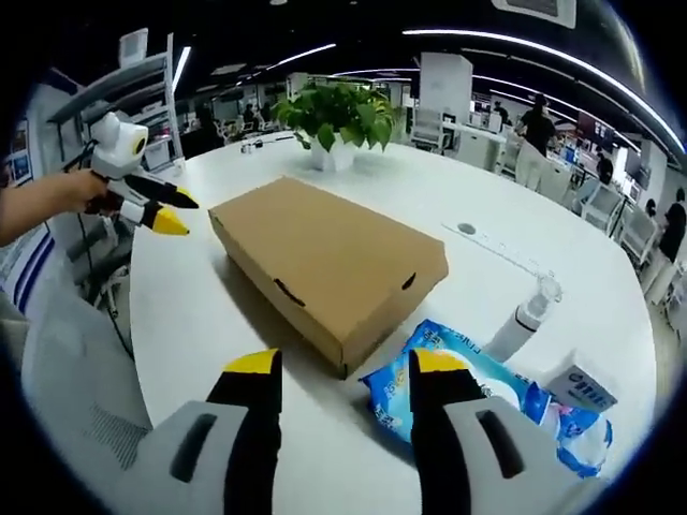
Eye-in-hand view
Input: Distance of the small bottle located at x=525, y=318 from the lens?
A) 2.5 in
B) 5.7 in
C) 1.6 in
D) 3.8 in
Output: B
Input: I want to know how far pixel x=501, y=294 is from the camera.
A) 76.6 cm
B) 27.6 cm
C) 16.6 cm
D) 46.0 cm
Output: B
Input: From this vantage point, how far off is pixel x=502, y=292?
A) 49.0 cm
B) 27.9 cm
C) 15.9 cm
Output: B
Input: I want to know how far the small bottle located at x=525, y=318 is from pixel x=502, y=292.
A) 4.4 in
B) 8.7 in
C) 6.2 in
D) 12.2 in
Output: C
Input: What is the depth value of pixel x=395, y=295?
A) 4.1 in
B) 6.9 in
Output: B
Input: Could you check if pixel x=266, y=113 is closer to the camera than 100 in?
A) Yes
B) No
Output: B
